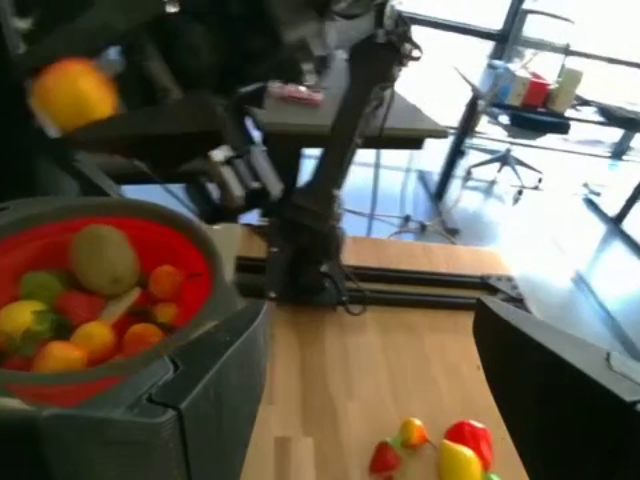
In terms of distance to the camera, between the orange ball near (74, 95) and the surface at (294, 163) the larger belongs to the surface at (294, 163).
